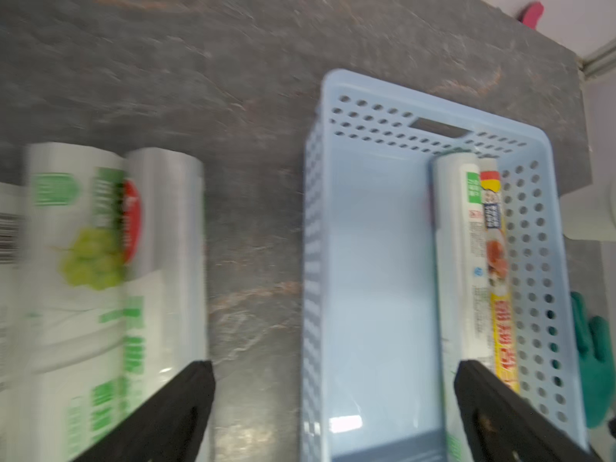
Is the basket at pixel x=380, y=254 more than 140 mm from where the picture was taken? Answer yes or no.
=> yes
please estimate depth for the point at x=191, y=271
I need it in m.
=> approximately 0.18 m
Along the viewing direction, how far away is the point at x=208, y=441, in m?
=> approximately 0.21 m
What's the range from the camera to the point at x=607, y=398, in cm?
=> approximately 33 cm
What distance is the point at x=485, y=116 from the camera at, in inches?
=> approximately 9 in
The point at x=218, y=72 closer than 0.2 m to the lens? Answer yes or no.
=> no
